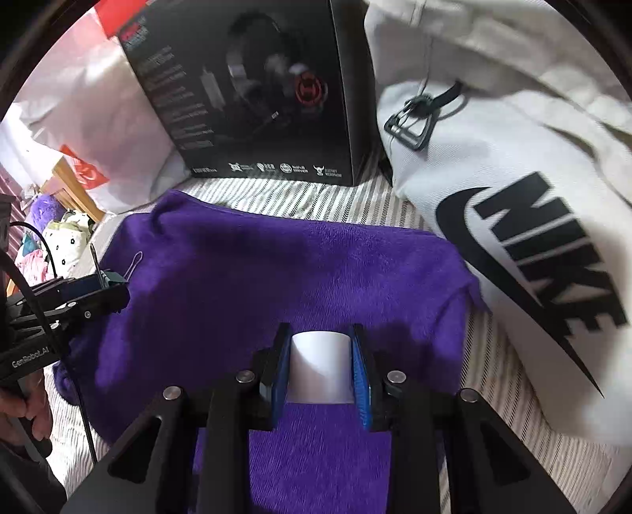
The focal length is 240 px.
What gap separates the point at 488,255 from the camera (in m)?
0.106

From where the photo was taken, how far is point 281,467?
0.111 meters

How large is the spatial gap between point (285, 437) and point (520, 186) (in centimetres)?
18.4

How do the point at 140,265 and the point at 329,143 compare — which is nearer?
the point at 329,143

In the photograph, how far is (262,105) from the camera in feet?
0.528

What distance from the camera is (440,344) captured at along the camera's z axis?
113 millimetres

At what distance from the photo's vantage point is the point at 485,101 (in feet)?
0.283

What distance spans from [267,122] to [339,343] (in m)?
0.182

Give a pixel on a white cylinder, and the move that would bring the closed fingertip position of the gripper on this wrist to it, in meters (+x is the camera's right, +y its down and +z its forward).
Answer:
(321, 366), offset (-0.001, 0.003, -0.037)

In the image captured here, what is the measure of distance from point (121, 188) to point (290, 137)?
0.231 metres

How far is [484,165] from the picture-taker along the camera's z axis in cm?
9.3

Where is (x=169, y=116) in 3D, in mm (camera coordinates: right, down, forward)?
(-162, -163, 183)

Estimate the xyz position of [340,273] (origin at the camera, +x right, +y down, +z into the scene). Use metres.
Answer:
(0.012, 0.003, 0.157)

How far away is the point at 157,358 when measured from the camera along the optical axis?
0.516ft

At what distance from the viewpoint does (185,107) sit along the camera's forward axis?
171 mm

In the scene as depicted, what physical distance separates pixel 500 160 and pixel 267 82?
0.164 meters

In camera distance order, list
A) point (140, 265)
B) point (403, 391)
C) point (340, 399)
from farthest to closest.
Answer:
point (140, 265) > point (340, 399) > point (403, 391)

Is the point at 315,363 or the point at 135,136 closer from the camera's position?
the point at 315,363
